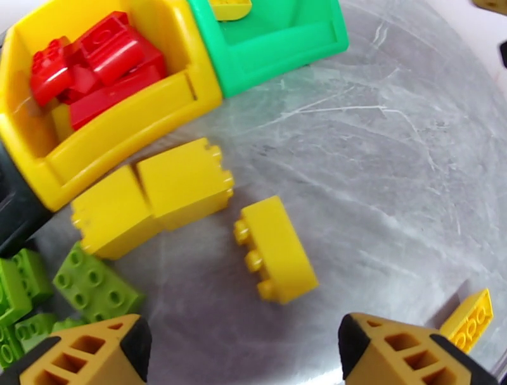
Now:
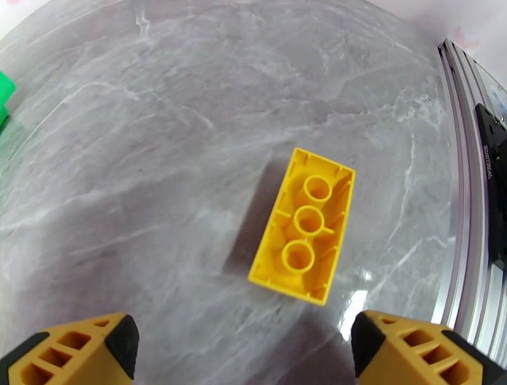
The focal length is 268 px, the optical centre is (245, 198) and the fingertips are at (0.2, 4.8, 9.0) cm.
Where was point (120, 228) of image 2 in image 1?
[398, 260]
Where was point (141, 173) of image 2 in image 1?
[422, 232]
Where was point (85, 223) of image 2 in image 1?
[378, 237]
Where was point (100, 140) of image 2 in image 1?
[406, 180]
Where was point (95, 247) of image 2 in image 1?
[378, 260]
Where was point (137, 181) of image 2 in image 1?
[418, 236]
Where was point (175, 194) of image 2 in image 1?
[430, 262]
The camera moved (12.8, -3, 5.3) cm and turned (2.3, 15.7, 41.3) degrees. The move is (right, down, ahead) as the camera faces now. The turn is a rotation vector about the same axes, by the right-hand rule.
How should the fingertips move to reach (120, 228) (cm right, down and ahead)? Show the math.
Same point in image 1: (398, 260)
Lens distortion: too large to triangulate
Estimated depth ≈ 12.3 cm
Right of the camera ≈ -6.3 cm
Down from the camera ≈ 1.5 cm
Offset = (right, down, depth) − fingertips = (-6.3, 1.5, 12.3) − (0.2, 4.8, 9.0) = (-6.5, -3.3, 3.3) cm
Is that point where the fingertips would close? no
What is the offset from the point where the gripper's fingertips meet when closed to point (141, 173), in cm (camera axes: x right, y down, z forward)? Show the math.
Same point in image 1: (422, 232)
Lens distortion: too large to triangulate
Estimated depth ≈ 13.6 cm
Right of the camera ≈ -5.6 cm
Down from the camera ≈ -1.4 cm
Offset = (right, down, depth) − fingertips = (-5.6, -1.4, 13.6) − (0.2, 4.8, 9.0) = (-5.8, -6.2, 4.6) cm
Is that point where the fingertips would close? no
